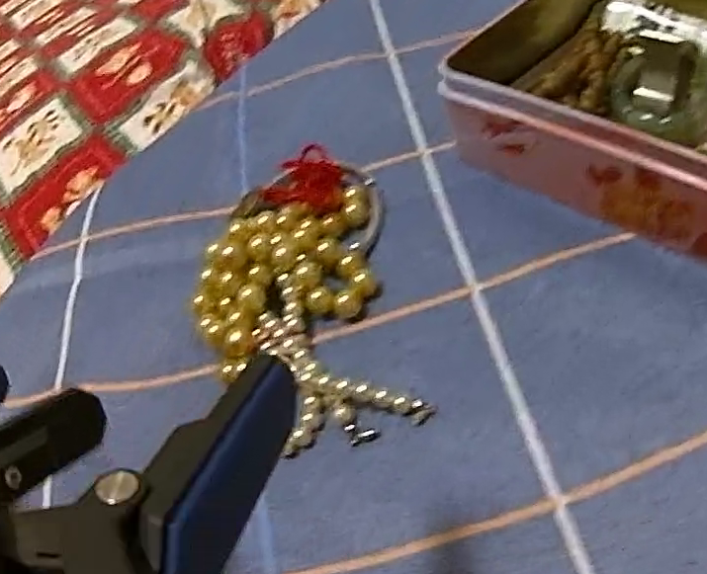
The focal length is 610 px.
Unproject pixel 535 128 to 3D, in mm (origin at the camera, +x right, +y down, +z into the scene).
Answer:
(68, -60, 215)

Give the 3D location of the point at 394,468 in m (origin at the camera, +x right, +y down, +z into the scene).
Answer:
(0.011, 0.058, 0.188)

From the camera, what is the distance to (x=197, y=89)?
0.391 m

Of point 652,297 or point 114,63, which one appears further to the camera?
point 114,63

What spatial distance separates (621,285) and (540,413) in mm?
59

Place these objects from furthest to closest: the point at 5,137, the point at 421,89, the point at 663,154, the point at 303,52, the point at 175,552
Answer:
the point at 5,137
the point at 303,52
the point at 421,89
the point at 663,154
the point at 175,552

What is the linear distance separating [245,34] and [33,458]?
0.356 metres

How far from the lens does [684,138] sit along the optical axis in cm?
22.3

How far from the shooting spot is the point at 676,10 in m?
0.273

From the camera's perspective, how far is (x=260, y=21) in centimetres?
41.3

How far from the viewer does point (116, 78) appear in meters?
0.422

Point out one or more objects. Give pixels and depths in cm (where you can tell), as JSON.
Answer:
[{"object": "bed", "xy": [26, 78], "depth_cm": 48.9}, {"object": "green ring", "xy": [665, 105]}, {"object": "round table", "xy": [620, 514], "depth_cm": 15.5}, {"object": "red tassel", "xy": [309, 182], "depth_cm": 26.5}]

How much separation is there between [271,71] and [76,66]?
0.743 feet

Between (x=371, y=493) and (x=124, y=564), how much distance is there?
0.409 ft

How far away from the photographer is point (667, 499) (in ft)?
0.498

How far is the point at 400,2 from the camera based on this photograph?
362 mm

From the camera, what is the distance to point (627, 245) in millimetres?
212

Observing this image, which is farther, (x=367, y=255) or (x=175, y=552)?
(x=367, y=255)
